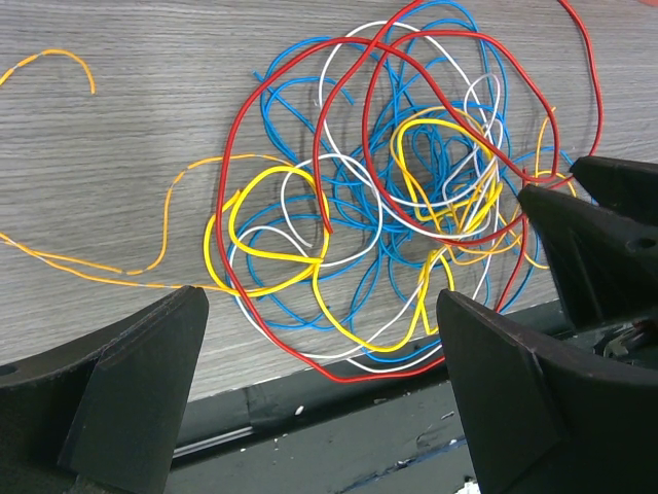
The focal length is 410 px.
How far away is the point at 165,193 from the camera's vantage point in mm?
224

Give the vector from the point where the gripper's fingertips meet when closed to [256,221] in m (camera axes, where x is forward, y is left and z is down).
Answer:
(0.096, 0.041, -0.035)

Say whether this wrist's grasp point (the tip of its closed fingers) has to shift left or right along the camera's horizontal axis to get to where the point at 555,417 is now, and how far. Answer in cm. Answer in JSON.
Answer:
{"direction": "right", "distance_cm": 4.5}

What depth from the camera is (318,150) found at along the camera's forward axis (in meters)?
0.255

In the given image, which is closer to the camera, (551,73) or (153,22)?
(153,22)

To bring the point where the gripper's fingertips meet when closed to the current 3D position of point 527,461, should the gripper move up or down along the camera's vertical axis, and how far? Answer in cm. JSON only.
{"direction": "down", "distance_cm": 2.6}

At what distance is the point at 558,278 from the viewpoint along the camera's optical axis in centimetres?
21.0

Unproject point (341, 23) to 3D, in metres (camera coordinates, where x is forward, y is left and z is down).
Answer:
(0.249, -0.007, -0.140)

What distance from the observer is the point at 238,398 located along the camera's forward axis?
27.7cm

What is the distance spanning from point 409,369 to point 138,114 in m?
0.261

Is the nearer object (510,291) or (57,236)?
(57,236)

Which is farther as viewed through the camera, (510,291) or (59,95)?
(510,291)

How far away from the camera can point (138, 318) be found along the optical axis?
106 mm

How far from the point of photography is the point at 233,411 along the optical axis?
27.6 cm

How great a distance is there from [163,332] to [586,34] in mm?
387

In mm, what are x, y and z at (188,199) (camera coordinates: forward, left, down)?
(229, 80, -28)

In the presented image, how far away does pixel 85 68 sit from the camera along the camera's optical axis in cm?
20.1

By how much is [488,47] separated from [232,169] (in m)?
0.209

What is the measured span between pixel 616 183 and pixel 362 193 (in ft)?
0.455

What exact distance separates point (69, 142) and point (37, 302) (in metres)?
0.084

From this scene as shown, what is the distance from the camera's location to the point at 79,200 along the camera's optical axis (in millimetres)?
208

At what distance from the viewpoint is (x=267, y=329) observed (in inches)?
9.66

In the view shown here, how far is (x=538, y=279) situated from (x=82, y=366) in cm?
35.7

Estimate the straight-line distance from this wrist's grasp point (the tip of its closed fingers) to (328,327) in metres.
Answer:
0.125

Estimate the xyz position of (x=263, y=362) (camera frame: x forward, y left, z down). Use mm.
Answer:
(261, 43, 74)
